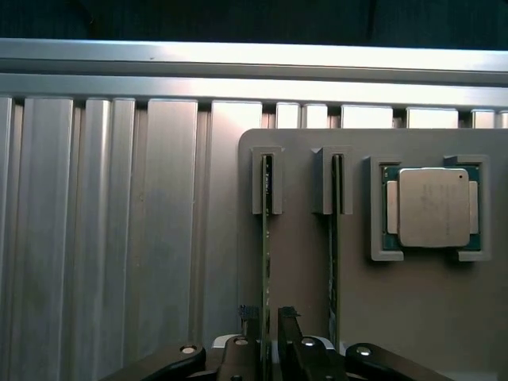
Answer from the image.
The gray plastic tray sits 179 mm from the camera.
